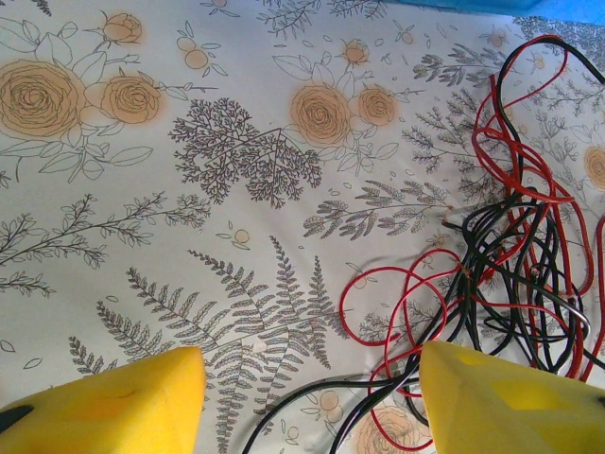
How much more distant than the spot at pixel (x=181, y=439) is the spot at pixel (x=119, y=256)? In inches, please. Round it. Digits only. 4
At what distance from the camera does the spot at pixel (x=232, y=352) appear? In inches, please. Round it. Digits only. 7
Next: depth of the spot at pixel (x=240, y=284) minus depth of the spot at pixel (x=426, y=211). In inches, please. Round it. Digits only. -2
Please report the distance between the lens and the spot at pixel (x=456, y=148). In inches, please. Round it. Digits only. 10
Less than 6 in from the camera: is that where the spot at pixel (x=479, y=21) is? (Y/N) N.
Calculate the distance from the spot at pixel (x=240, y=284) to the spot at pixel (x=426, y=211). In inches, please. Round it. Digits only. 5
